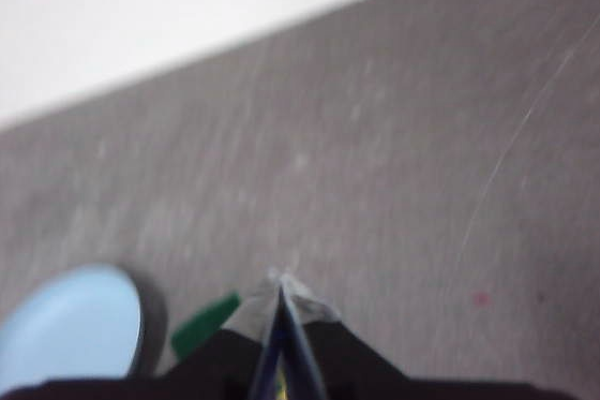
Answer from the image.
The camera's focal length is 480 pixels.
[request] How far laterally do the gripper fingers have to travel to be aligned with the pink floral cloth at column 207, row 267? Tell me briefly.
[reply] There isn't a pink floral cloth in this view.
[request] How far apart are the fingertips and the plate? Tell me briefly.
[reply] It's 44.4 centimetres.
